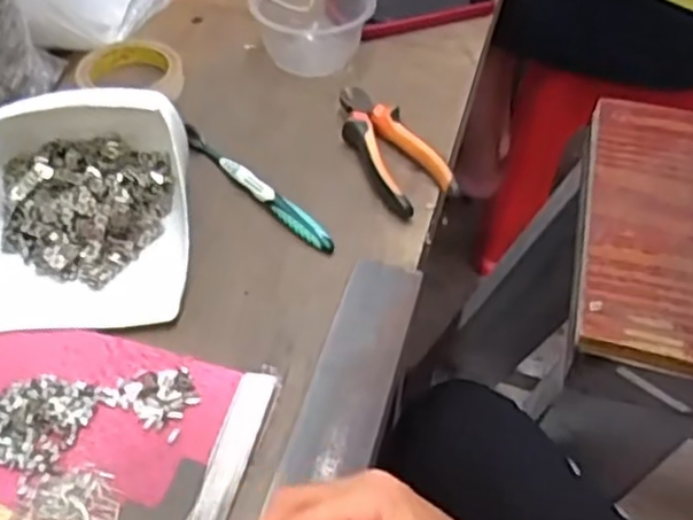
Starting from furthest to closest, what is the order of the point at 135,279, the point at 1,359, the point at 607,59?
the point at 607,59, the point at 135,279, the point at 1,359

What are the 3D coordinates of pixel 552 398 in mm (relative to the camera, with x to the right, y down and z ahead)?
(164, 111, 664)

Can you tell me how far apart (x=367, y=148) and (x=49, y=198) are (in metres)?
0.26

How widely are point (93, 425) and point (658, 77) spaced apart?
3.274 ft

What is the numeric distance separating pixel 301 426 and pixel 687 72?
36.66 inches

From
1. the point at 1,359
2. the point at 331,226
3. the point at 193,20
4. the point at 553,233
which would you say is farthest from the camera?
the point at 553,233

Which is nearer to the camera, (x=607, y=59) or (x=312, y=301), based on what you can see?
(x=312, y=301)

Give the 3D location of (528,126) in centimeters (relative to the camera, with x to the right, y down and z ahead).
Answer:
(31.7, -23.6, 139.7)

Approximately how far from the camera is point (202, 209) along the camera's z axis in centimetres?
60.1

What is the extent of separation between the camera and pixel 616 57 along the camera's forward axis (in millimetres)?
1151

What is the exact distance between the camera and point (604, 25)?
3.651 ft

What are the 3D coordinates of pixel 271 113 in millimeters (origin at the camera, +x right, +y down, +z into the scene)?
(-68, -132, 687)

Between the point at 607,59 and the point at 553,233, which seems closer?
the point at 553,233

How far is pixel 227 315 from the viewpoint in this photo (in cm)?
53.8

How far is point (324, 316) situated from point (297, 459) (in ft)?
0.36

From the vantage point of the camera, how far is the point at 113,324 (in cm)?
51.9

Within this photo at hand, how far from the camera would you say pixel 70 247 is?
21.37 inches

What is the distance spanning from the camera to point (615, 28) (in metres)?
1.11

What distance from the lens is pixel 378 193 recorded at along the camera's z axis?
0.62m

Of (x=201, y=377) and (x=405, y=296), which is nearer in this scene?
(x=201, y=377)

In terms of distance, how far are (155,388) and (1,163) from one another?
231 millimetres

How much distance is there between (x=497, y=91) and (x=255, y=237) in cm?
87.7

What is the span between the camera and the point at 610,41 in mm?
1128
